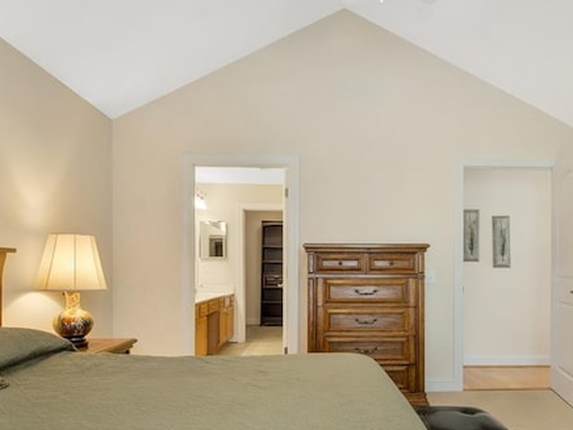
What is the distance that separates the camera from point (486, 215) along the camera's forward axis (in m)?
4.80

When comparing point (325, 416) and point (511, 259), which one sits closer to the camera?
point (325, 416)

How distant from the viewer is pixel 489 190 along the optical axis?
4803 millimetres

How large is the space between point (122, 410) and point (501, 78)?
3.73 meters

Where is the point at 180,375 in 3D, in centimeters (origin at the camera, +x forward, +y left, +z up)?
(168, 39, -60)

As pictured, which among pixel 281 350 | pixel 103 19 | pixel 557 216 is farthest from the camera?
pixel 281 350

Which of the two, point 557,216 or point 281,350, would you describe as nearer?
point 557,216

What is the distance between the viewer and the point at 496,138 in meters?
3.78

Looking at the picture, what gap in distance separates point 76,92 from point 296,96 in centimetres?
171

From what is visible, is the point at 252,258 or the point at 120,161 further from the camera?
the point at 252,258

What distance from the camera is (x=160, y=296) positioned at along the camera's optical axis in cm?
397

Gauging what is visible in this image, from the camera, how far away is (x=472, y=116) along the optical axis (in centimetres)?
381

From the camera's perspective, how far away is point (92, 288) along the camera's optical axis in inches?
112

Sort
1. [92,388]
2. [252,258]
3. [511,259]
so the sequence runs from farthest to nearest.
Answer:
[252,258]
[511,259]
[92,388]

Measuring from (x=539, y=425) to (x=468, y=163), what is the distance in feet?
7.03

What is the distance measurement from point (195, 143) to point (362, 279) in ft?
6.27

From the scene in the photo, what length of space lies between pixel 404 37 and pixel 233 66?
5.05 feet

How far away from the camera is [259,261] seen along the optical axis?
334 inches

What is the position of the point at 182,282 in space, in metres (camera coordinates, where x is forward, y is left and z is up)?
(3.96, 0.90, -0.59)

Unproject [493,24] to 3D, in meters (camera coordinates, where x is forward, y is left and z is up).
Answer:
(3.12, -1.52, 1.39)

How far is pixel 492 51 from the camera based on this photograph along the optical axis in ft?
11.2

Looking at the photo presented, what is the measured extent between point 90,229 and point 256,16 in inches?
83.3

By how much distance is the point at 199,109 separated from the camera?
4.03m
